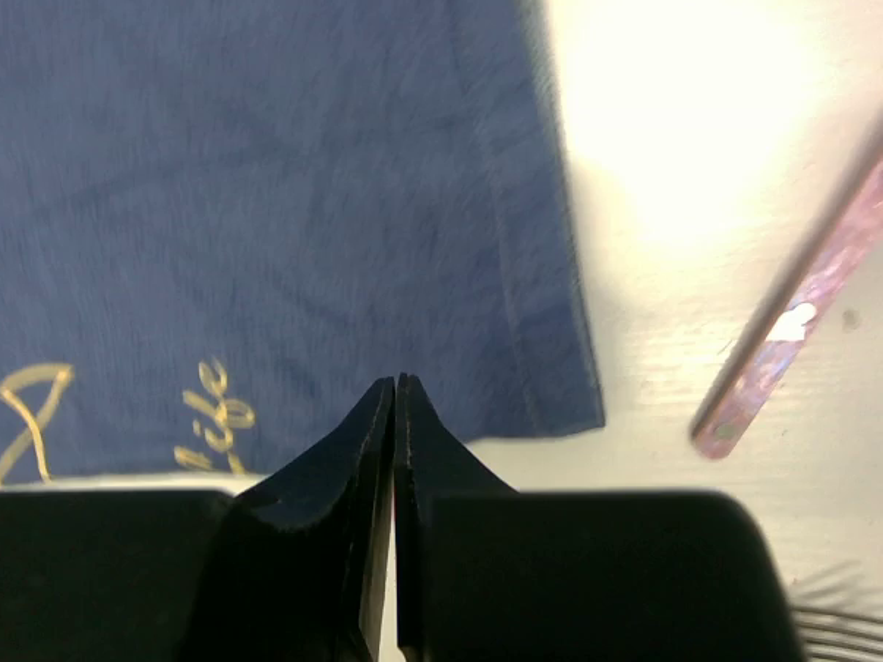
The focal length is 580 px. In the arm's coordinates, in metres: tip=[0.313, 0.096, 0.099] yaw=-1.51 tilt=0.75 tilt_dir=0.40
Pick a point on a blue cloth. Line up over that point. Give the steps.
Blue cloth: pixel (254, 186)
Where the gripper would land: (454, 339)
Offset right in the image ≈ -0.076 m
Offset up in the image ≈ 0.055 m
Image right, in the arm's axes = (cos(yaw), sin(yaw)) = (cos(-1.51), sin(-1.51)) = (0.061, -0.998)
Image up, in the arm's axes = (-sin(yaw), cos(yaw)) = (0.998, 0.061)
Move = offset right · image right + offset up · image up = -0.076 · (0.061, -0.998) + 0.055 · (0.998, 0.061) = (0.050, 0.079) m
Goal = tip + move = (0.313, 0.096) + (0.050, 0.079) = (0.363, 0.175) m
Length of the move = √(0.050² + 0.079²) = 0.093 m
Lined up already (within 0.02 m)? 0.093 ≥ 0.02, so no
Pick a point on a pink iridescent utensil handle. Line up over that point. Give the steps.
Pink iridescent utensil handle: pixel (855, 230)
Where the gripper would land: (454, 339)
Offset right in the image ≈ 0.123 m
Offset up in the image ≈ 0.037 m
Image right, in the arm's axes = (cos(yaw), sin(yaw)) = (cos(-1.51), sin(-1.51)) = (0.061, -0.998)
Image up, in the arm's axes = (-sin(yaw), cos(yaw)) = (0.998, 0.061)
Move = offset right · image right + offset up · image up = 0.123 · (0.061, -0.998) + 0.037 · (0.998, 0.061) = (0.044, -0.120) m
Goal = tip + move = (0.313, 0.096) + (0.044, -0.120) = (0.357, -0.024) m
Length of the move = √(0.044² + (-0.120)²) = 0.128 m
Lined up already (within 0.02 m)? 0.128 ≥ 0.02, so no
